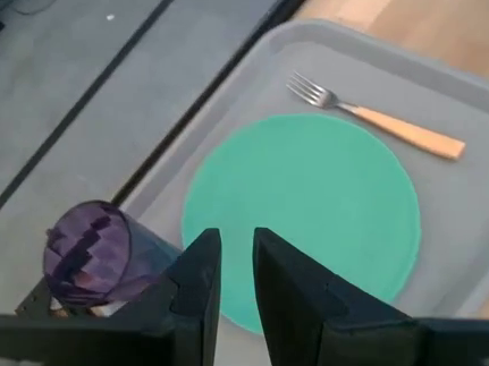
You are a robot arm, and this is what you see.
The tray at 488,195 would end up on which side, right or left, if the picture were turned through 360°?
right
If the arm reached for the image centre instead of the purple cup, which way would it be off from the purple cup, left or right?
right
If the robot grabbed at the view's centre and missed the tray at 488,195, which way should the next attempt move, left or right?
right
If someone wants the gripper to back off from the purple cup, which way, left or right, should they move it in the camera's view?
right
